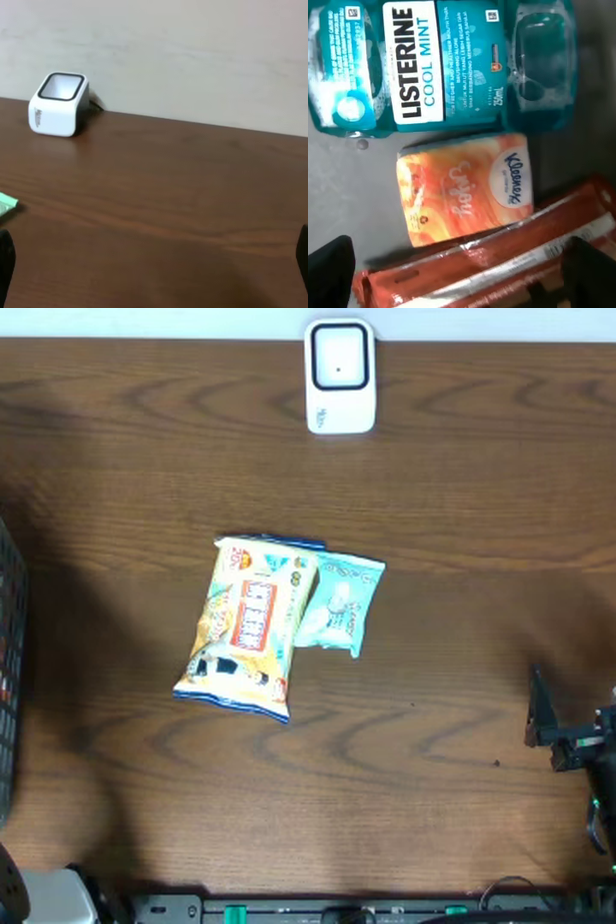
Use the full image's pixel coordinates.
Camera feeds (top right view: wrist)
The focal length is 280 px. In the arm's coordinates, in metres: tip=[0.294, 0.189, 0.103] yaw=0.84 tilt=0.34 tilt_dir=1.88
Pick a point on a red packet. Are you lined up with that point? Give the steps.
Red packet: pixel (506, 248)
Spot straight below the gripper: (435, 199)
Offset right in the picture ~ 0.041 m
Offset up in the picture ~ -0.032 m
Picture right, in the arm's axes = (cos(yaw), sin(yaw)) = (cos(0.84), sin(0.84)) = (0.667, 0.745)
Picture up, in the arm's axes = (-sin(yaw), cos(yaw)) = (-0.745, 0.667)
Move = offset right * picture right + offset up * picture up = 0.041 * (0.667, 0.745) + (-0.032) * (-0.745, 0.667) = (0.051, 0.009) m
New position = tip + move = (0.294, 0.189) + (0.051, 0.009) = (0.345, 0.198) m
Length of the move = sqrt(0.051**2 + 0.009**2) = 0.052 m
Lined up (within 0.02 m)? 0.052 >= 0.02, so no
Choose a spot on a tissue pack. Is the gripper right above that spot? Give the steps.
Tissue pack: pixel (467, 188)
Spot straight below the gripper: (435, 199)
Offset right in the picture ~ 0.017 m
Offset up in the picture ~ 0.005 m
Picture right, in the arm's axes = (cos(yaw), sin(yaw)) = (cos(0.84), sin(0.84)) = (0.667, 0.745)
Picture up, in the arm's axes = (-sin(yaw), cos(yaw)) = (-0.745, 0.667)
Move = offset right * picture right + offset up * picture up = 0.017 * (0.667, 0.745) + 0.005 * (-0.745, 0.667) = (0.008, 0.016) m
New position = tip + move = (0.294, 0.189) + (0.008, 0.016) = (0.302, 0.205) m
Length of the move = sqrt(0.008**2 + 0.016**2) = 0.018 m
Lined up (within 0.02 m)? 0.018 < 0.02, so yes
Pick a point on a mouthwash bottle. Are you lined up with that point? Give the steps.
Mouthwash bottle: pixel (436, 63)
Spot straight below the gripper: (435, 199)
Offset right in the picture ~ -0.001 m
Offset up in the picture ~ 0.069 m
Picture right, in the arm's axes = (cos(yaw), sin(yaw)) = (cos(0.84), sin(0.84)) = (0.667, 0.745)
Picture up, in the arm's axes = (-sin(yaw), cos(yaw)) = (-0.745, 0.667)
Move = offset right * picture right + offset up * picture up = -0.001 * (0.667, 0.745) + 0.069 * (-0.745, 0.667) = (-0.052, 0.045) m
New position = tip + move = (0.294, 0.189) + (-0.052, 0.045) = (0.242, 0.234) m
Length of the move = sqrt((-0.052)**2 + 0.045**2) = 0.069 m
Lined up (within 0.02 m)? 0.069 >= 0.02, so no
